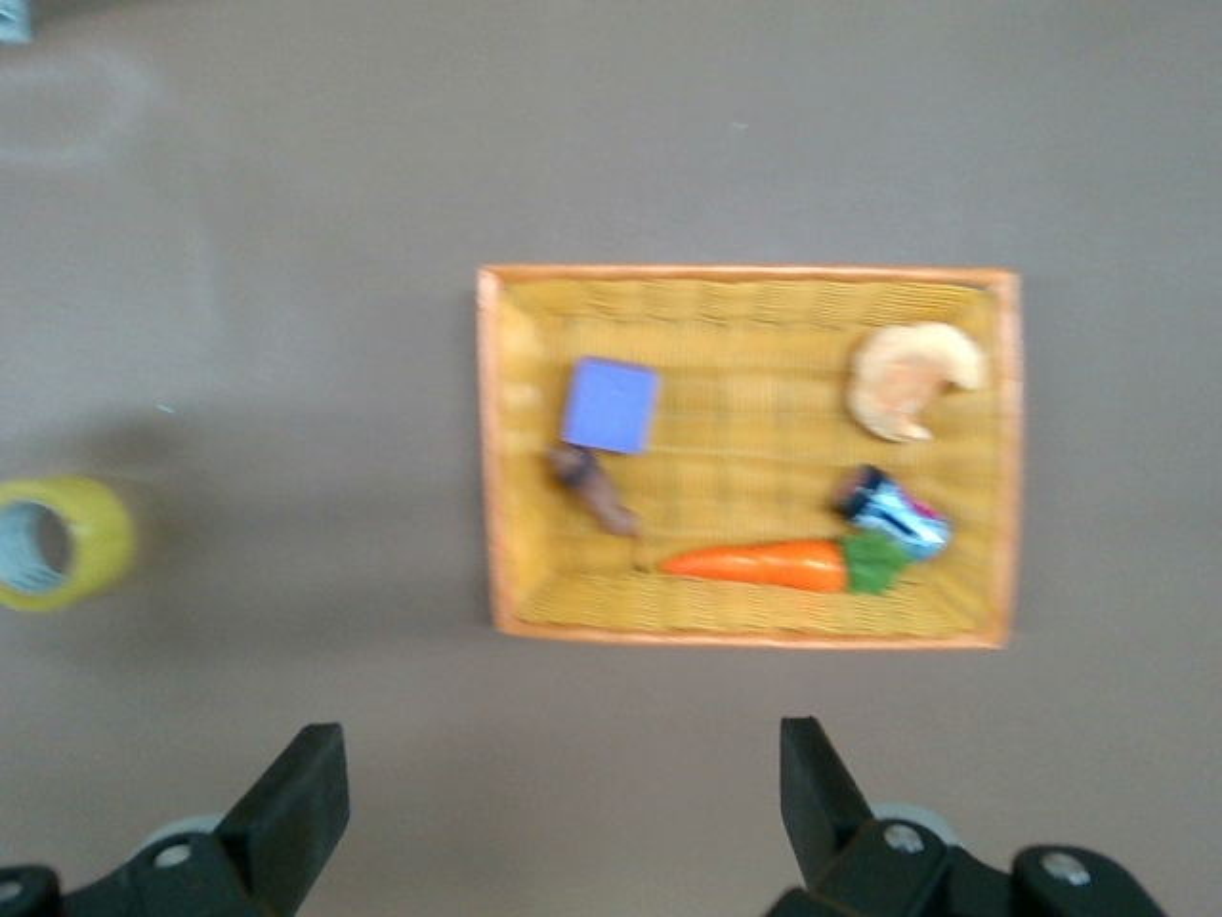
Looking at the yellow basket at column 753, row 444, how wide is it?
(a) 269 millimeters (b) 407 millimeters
(a) 269 millimeters

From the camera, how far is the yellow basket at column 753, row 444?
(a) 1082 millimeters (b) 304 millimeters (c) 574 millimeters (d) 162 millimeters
(c) 574 millimeters

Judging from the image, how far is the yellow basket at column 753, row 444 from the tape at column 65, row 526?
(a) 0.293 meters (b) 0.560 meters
(b) 0.560 meters

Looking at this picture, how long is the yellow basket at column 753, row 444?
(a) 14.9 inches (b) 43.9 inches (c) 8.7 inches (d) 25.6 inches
(a) 14.9 inches

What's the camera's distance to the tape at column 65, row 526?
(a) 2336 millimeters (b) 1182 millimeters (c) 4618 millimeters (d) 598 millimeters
(d) 598 millimeters

